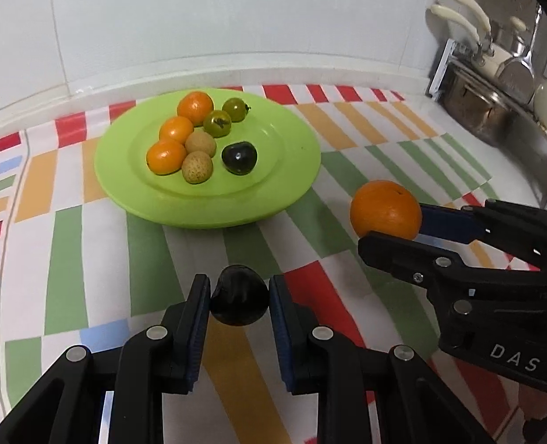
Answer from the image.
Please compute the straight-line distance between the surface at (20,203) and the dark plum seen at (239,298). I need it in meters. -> 0.246
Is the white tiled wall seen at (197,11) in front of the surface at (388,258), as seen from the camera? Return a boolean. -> false
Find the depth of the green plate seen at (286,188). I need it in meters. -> 0.223
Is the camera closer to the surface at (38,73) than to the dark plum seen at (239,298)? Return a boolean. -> false
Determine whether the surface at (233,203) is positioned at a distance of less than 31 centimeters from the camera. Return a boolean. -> true
